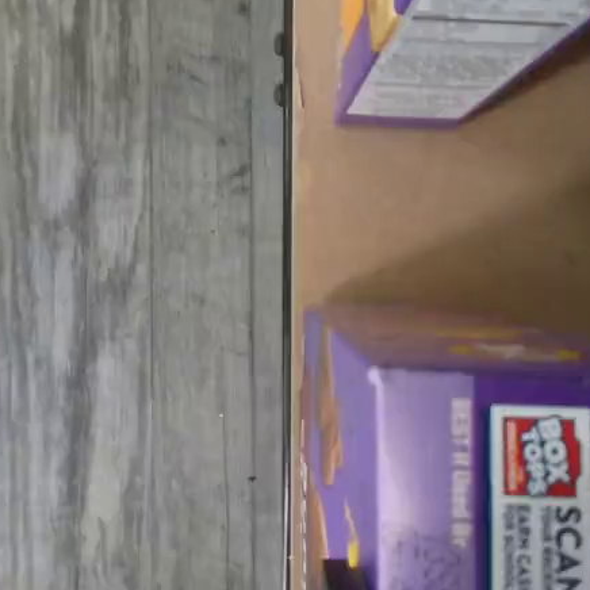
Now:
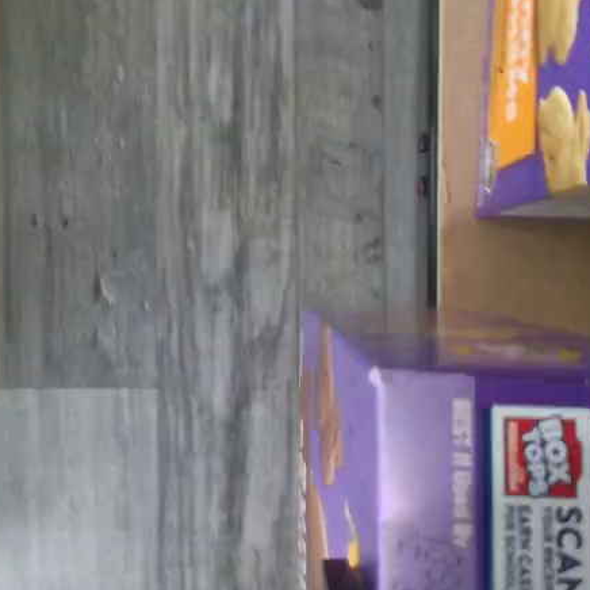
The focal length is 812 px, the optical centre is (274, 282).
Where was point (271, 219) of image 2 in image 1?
[121, 143]
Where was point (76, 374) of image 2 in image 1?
out of view
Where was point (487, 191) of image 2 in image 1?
[339, 87]
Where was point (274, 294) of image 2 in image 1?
[124, 229]
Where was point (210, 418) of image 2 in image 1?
[49, 373]
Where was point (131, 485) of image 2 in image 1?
out of view
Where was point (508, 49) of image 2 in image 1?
out of view
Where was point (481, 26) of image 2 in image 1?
out of view
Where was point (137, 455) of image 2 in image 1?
out of view
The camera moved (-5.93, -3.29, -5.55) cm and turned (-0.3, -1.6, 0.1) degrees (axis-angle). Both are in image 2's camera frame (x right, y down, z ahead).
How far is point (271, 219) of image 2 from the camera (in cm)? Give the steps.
Match in image 1: (121, 143)
Lens distortion: small
Without the rotation = (121, 143) rotated by (0.3, 1.6, -0.1) degrees = (144, 140)
Shift in x = 144 - 271 = -127 px
Pixels from centre = 144 - 274 = -130 px
Depth = (focal length * move right - pixels from centre * move ahead) / shift = (812 * (-5.93) - (-130) * (-5.55)) / (-127) = (-4815.16 - 721.5) / (-127) = -5536.66 / (-127) = 43.6 cm
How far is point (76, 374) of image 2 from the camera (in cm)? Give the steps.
Match in image 1: out of view, so can't triangulate
Estimated depth ≈ 43.8 cm
